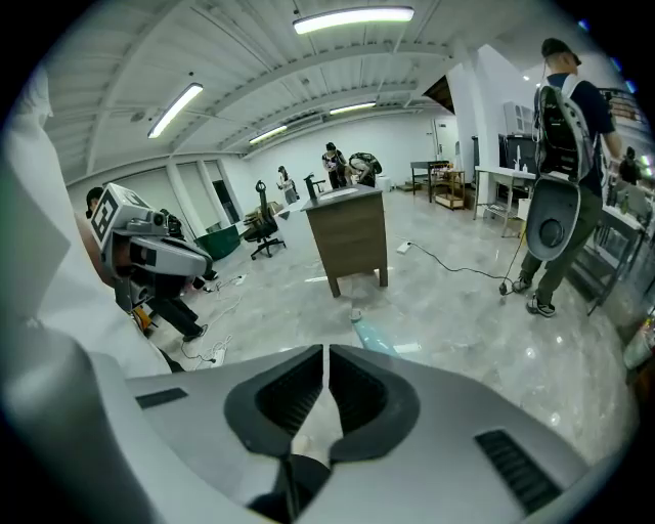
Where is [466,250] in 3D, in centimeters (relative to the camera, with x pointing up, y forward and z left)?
(17.3, 125.5, -140.1)

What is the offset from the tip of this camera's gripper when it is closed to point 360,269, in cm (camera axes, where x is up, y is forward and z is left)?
(3.5, 100.3, -24.6)

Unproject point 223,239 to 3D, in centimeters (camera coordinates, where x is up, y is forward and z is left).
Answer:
(61.3, 306.7, 234.0)

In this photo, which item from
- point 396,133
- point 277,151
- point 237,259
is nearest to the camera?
point 237,259

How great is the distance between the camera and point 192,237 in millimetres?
2890

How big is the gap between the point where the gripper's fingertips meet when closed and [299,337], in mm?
1041

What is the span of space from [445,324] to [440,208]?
2.429 m

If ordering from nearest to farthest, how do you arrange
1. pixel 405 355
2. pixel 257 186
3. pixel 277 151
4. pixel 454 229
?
pixel 405 355 → pixel 454 229 → pixel 257 186 → pixel 277 151

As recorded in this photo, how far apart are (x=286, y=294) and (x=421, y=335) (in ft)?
3.895

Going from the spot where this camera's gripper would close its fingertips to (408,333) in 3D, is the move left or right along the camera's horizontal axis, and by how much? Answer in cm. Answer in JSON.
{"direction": "right", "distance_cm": 49.6}

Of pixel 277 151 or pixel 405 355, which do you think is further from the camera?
pixel 277 151

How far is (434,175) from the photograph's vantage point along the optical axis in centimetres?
262.3

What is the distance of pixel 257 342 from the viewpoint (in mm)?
1067

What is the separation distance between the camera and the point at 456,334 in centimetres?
71.1

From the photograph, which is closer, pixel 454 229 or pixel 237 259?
pixel 454 229

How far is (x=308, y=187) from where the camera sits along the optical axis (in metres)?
1.106

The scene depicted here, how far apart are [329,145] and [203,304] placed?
3592mm

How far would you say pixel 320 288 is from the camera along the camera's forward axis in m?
1.411

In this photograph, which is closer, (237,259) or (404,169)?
(237,259)

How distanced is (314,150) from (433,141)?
11.810ft

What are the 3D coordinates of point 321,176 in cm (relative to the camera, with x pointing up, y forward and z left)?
(288.2, 449.3, 19.0)

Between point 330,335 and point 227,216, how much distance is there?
4565mm

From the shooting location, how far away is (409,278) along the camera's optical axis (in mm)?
1193

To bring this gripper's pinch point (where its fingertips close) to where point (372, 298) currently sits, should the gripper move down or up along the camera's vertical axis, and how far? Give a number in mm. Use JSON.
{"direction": "down", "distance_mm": 186}

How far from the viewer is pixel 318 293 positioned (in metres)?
1.359

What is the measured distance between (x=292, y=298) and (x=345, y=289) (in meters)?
0.500

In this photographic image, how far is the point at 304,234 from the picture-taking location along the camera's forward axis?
7.416 feet
